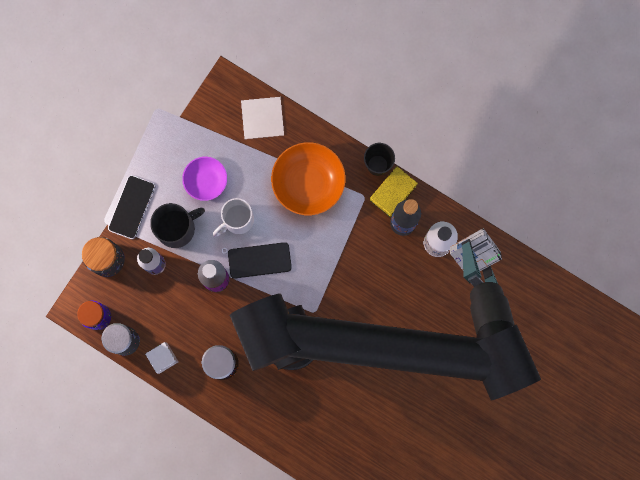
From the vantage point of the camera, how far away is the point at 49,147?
3.589 metres

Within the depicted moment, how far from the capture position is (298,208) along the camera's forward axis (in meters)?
2.646

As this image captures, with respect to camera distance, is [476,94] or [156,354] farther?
[476,94]

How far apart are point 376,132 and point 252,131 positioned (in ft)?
3.171

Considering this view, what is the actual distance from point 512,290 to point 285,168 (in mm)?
596

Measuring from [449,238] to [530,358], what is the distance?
0.494 meters

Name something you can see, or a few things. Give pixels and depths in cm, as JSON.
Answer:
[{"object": "jar", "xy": [94, 315], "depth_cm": 254.1}, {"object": "bowl", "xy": [204, 178], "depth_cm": 267.5}]

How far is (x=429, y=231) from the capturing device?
255.4cm

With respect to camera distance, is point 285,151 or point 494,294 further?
point 285,151

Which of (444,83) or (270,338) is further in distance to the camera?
(444,83)

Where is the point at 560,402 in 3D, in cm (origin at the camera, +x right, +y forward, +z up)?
(54.7, 260.9, -37.0)

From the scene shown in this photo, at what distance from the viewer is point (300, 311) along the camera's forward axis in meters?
2.444

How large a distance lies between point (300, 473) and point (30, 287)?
1322mm

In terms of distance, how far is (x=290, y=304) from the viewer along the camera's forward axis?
264.0 cm

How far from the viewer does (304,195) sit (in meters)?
2.669

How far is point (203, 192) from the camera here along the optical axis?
2669mm

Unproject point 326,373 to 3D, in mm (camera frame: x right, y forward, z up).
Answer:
(15, 2618, -305)

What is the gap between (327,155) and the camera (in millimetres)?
2658
